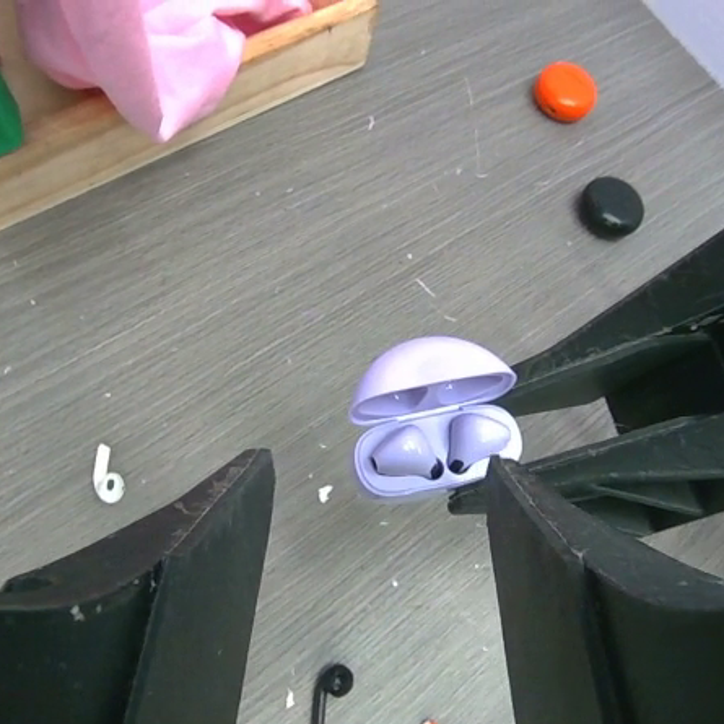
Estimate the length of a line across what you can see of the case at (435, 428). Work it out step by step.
Physical span ≈ 4.3 cm
Edge pixels: (429, 337), (440, 494)
Span in the image = sqrt((440 - 429)^2 + (494 - 337)^2) = 157 px
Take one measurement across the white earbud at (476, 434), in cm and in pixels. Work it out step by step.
Physical span ≈ 1.6 cm
Edge pixels: (450, 450), (499, 421)
Span in the image = sqrt((499 - 450)^2 + (450 - 421)^2) = 57 px
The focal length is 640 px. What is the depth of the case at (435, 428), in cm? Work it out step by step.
Depth = focal length * physical span / span in the image = 640 * 4.3 / 157 = 17.5 cm
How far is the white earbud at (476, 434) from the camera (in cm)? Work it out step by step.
Depth = focal length * physical span / span in the image = 640 * 1.6 / 57 = 18.0 cm
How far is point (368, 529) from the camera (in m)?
0.358
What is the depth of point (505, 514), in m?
0.125
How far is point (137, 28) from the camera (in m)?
0.256
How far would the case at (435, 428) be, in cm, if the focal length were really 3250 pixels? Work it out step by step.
Depth = focal length * physical span / span in the image = 3250 * 4.3 / 157 = 89.0 cm
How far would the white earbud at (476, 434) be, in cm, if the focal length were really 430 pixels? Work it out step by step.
Depth = focal length * physical span / span in the image = 430 * 1.6 / 57 = 12.1 cm
